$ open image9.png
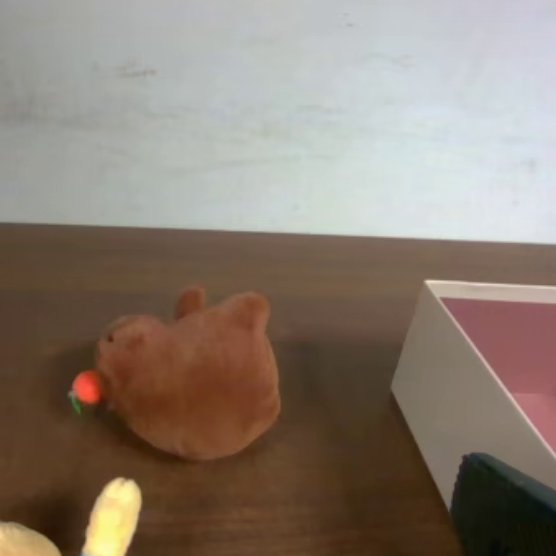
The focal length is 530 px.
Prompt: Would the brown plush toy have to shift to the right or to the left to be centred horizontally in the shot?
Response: right

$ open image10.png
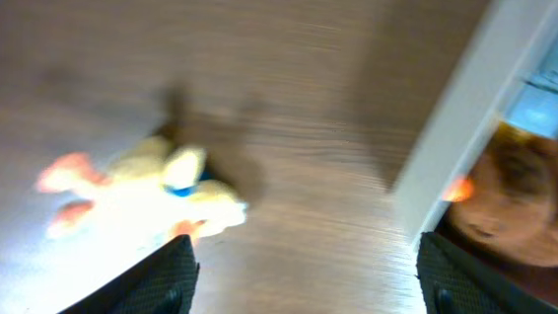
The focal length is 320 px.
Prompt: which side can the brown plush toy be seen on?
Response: right

